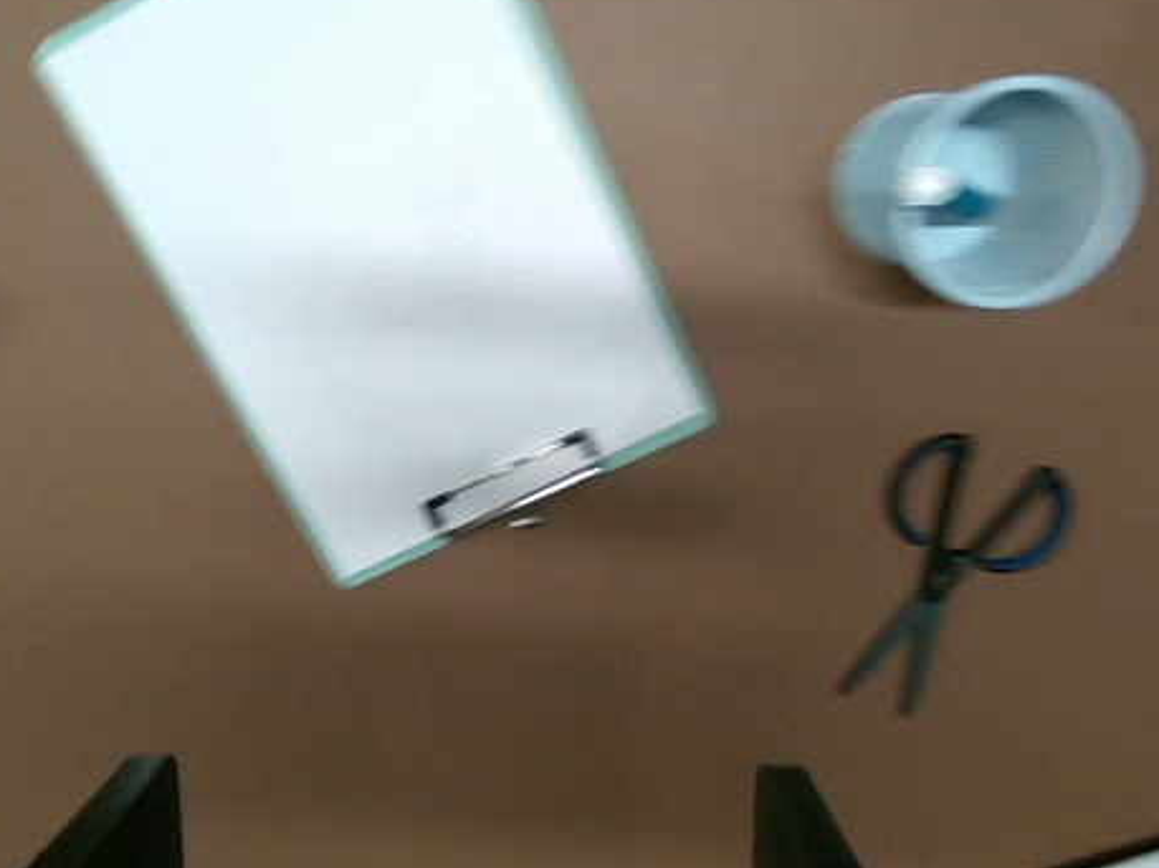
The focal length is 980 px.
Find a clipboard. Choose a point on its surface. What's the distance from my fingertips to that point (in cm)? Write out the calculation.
Where the fingertips would meet: pixel (475, 788), depth: about 16.4 cm
Clipboard: pixel (327, 122), depth: about 47.1 cm
Forward = object depth - fingertip depth = 47.1 - 16.4 = 30.7 cm
Right of the fingertips: about -9.2 cm
Down from the fingertips: about -20.9 cm
Straight-line distance = sqrt(forward^2 + right^2 + down^2) = sqrt(30.7^2 + (-9.2)^2 + (-20.9)^2) = 38.3 cm
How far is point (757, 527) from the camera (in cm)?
52.5
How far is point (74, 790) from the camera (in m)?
0.576
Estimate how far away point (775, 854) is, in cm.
13.5
